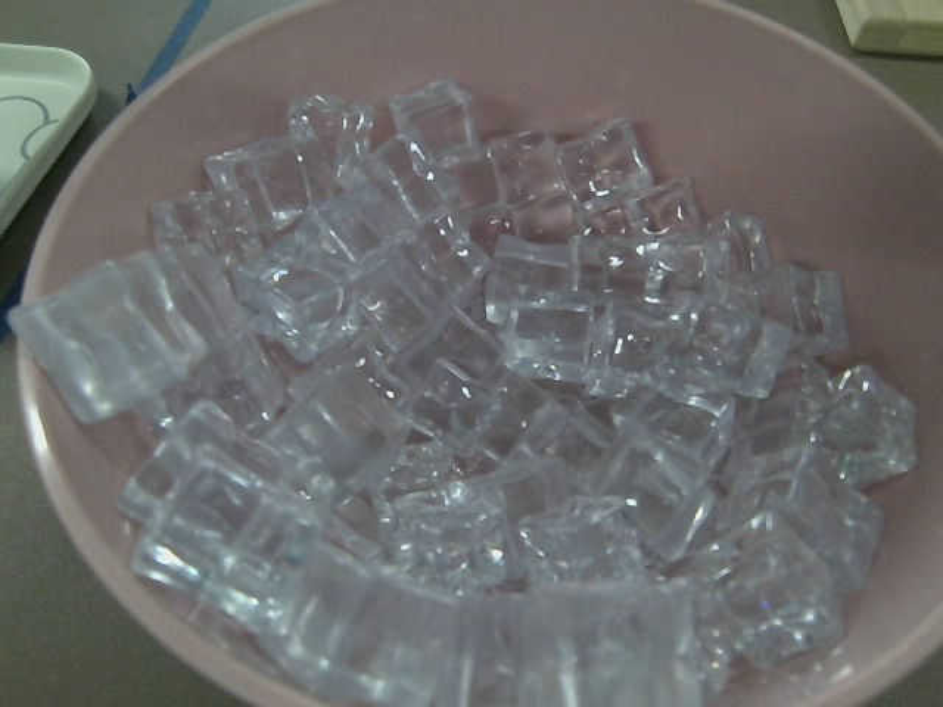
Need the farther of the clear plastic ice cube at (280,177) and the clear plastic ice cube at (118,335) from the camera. the clear plastic ice cube at (280,177)
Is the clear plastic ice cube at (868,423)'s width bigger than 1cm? yes
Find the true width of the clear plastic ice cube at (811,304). around 2.8cm
